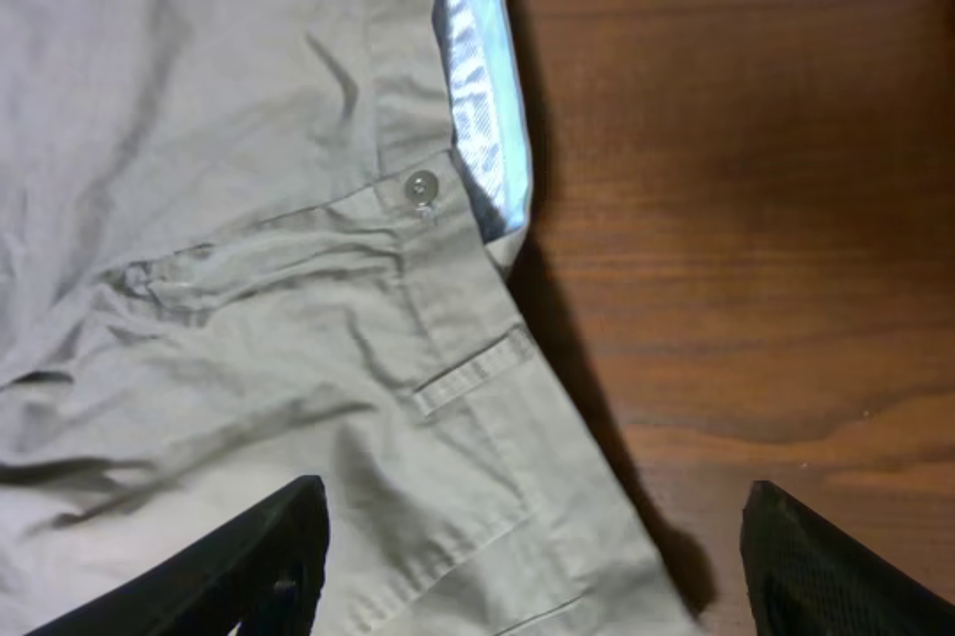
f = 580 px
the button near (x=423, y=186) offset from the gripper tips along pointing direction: 7.4 in
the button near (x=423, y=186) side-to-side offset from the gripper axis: 2.1 in left
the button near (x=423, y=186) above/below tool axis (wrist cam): 0.7 in up
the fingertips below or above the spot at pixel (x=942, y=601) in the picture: above
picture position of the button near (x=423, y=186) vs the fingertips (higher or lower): higher
